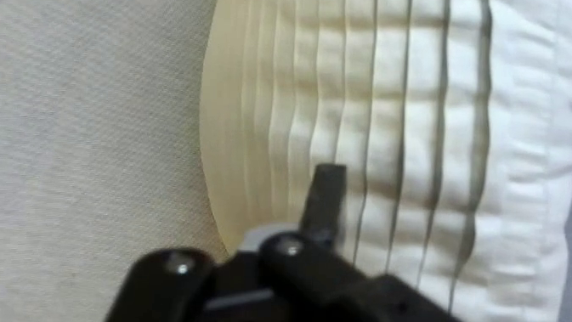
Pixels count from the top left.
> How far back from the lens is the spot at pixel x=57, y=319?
16.8 inches
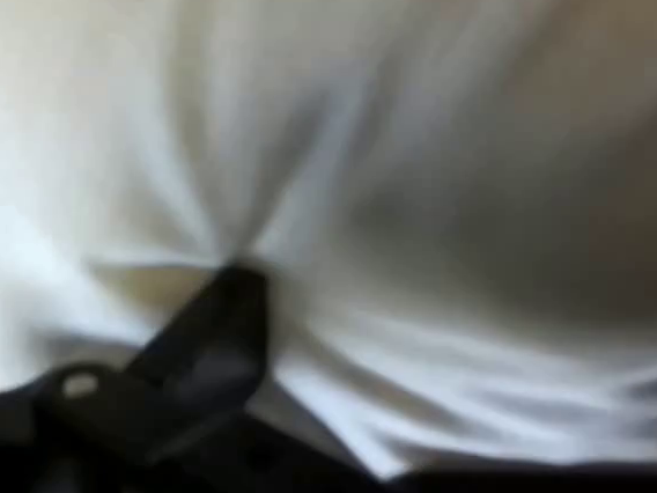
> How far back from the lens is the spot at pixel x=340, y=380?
6.1 inches
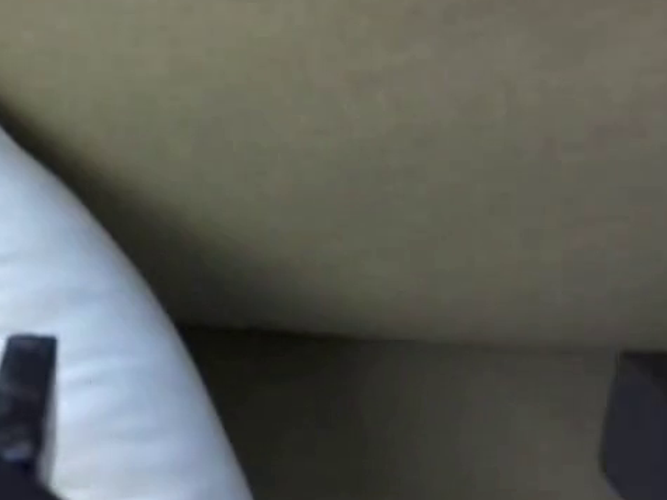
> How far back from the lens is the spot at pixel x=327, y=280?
17.5 inches
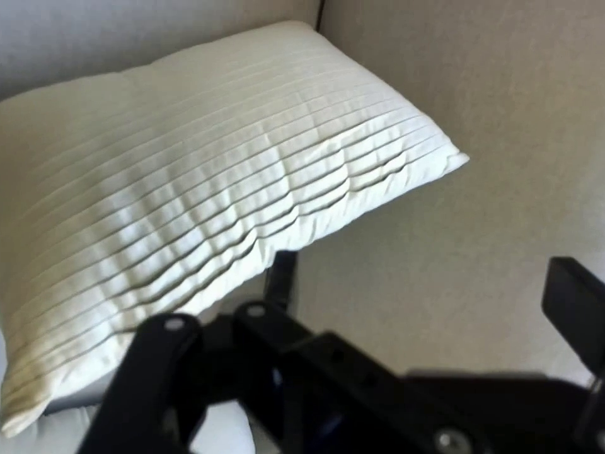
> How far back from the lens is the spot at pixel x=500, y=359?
20.4 inches
